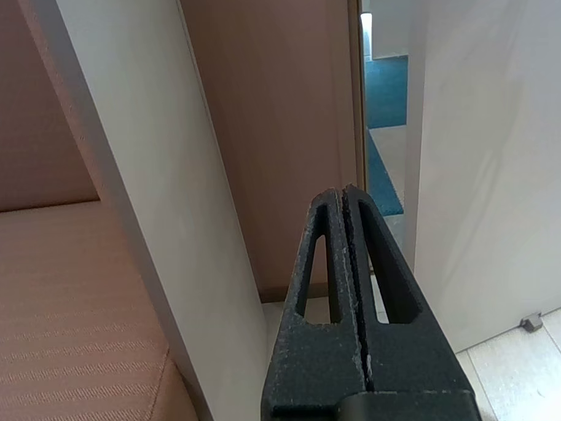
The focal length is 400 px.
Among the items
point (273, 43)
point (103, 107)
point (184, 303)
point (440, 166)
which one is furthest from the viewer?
point (273, 43)

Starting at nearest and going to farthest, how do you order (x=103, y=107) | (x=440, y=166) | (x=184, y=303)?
(x=103, y=107) < (x=184, y=303) < (x=440, y=166)

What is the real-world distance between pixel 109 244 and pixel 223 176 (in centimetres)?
23.7

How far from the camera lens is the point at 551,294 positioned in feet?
2.739

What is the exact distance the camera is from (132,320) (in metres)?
0.530

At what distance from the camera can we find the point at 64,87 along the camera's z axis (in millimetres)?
354

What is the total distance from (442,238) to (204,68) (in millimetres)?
536

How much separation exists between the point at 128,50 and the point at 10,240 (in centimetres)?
50.4

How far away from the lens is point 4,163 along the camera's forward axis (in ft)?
2.654

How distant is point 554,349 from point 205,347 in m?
0.739

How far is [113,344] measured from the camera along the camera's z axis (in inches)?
19.71

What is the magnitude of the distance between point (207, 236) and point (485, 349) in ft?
2.106

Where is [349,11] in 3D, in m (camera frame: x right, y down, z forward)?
(0.122, -0.347, 0.701)

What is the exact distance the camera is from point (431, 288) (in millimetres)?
710

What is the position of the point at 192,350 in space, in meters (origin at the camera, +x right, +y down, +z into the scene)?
(-0.104, 0.167, 0.485)

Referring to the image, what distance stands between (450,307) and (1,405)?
697 millimetres

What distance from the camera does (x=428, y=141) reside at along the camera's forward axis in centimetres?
56.7

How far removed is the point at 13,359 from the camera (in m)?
0.511

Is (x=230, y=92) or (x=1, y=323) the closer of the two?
(x=1, y=323)

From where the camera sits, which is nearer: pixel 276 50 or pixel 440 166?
pixel 440 166

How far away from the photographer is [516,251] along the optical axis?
0.721 metres

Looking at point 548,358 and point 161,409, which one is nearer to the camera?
point 161,409

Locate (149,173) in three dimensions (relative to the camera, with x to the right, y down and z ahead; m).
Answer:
(-0.141, -0.040, 0.448)
